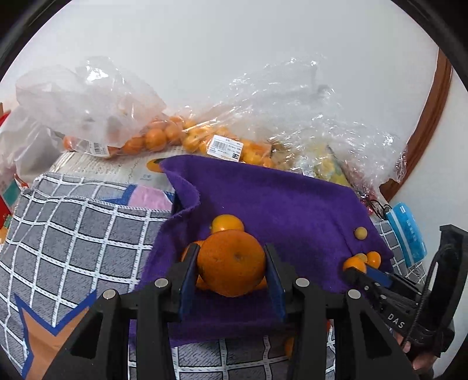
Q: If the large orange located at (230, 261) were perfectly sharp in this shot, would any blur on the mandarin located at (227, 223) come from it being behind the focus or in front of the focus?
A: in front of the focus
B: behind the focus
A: B
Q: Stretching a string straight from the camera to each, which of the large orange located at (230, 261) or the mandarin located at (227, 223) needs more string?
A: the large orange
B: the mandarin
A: B
